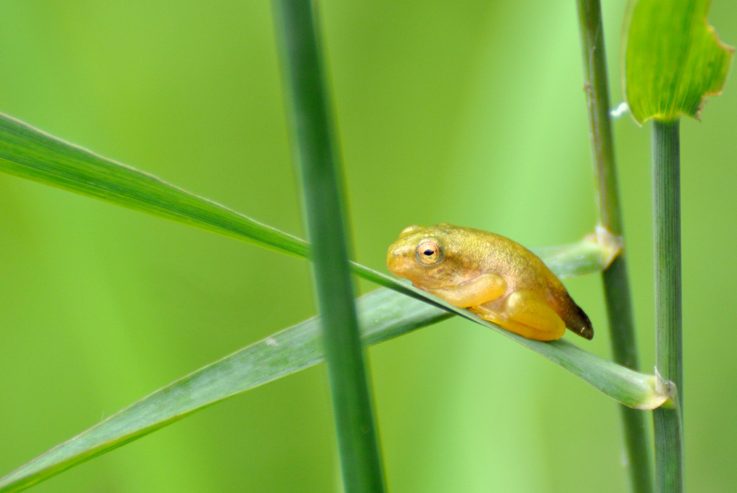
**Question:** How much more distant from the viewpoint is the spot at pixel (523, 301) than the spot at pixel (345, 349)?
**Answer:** Approximately 1 inch.

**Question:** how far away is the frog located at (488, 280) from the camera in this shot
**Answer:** 2 inches or so.

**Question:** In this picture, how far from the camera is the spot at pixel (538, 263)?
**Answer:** 2 inches.

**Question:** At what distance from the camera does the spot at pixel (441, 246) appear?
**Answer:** 2 inches from the camera.

